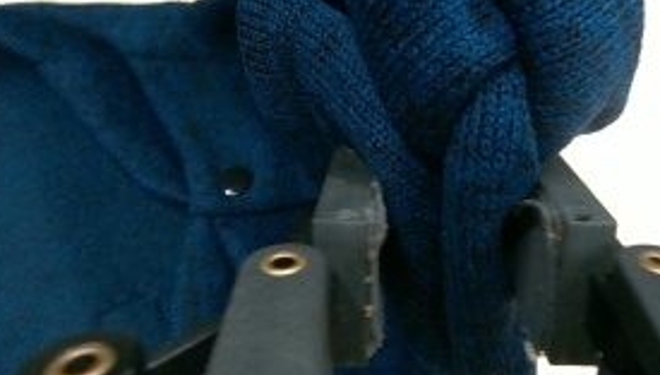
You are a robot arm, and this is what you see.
the small snap button @ column 236, row 181 to the spot at pixel column 558, row 6 straight line ... 0.133 m
distance the spot at pixel column 500, row 268 to the spot at pixel column 270, row 174 ... 0.109 m
camera depth of the small snap button @ column 236, row 181 ... 0.184 m
